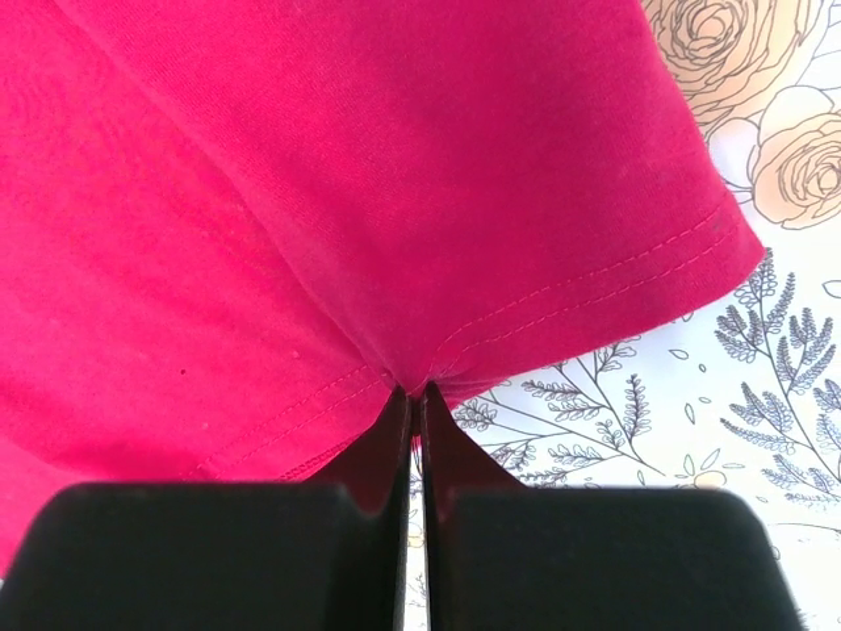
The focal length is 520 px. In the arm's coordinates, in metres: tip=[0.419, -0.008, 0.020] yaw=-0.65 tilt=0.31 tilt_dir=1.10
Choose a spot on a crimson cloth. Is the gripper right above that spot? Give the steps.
Crimson cloth: at (281, 209)
Spot straight below the gripper: (417, 379)
Error right in the image ≈ -0.031 m
Error up in the image ≈ 0.053 m
Image right, in the arm's axes = (cos(yaw), sin(yaw)) = (cos(-0.65), sin(-0.65)) = (0.796, -0.605)
Image up, in the arm's axes = (-sin(yaw), cos(yaw)) = (0.605, 0.796)
Move = error right × image right + error up × image up = -0.031 × (0.796, -0.605) + 0.053 × (0.605, 0.796) = (0.007, 0.061) m
Target = tip + move = (0.419, -0.008) + (0.007, 0.061) = (0.426, 0.053) m
Length of the move = √(0.007² + 0.061²) = 0.061 m
Lined up (within 0.02 m)? 0.061 ≥ 0.02, so no
